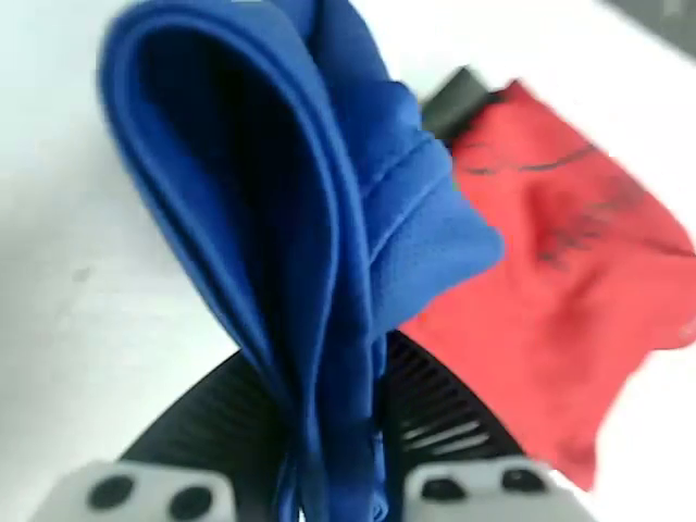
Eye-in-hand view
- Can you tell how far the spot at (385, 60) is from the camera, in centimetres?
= 29.1
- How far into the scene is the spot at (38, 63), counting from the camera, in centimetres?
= 26.1
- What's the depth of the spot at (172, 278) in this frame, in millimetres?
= 270
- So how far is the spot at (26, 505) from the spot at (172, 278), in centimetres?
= 13.8
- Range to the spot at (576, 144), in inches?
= 10.1
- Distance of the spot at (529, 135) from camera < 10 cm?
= no
